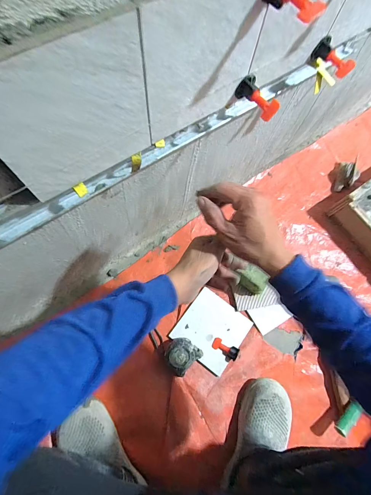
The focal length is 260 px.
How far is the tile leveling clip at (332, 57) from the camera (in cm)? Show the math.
Edge pixels: (316, 45), (347, 75)
True size: about 6.2 cm
Size in the image = sqrt((347 - 316)^2 + (75 - 45)^2) = 43 px
Depth = focal length * true size / size in the image = 260 * 6.2 / 43 = 37.5 cm
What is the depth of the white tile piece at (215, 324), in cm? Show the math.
Edge pixels: (187, 308), (238, 348)
True size: about 15.6 cm
Size in the image = sqrt((238 - 187)^2 + (348 - 308)^2) = 65 px
Depth = focal length * true size / size in the image = 260 * 15.6 / 65 = 62.4 cm
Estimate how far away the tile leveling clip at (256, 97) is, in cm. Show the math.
Edge pixels: (239, 82), (276, 113)
True size: about 6.3 cm
Size in the image = sqrt((276 - 239)^2 + (113 - 82)^2) = 48 px
Depth = focal length * true size / size in the image = 260 * 6.3 / 48 = 34.1 cm
